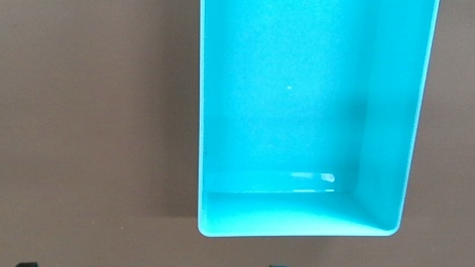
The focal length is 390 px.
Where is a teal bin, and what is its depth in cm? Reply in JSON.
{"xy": [318, 30], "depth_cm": 50.0}
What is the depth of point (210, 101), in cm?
52.4
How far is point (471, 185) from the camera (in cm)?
55.8
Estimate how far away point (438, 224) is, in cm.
57.6
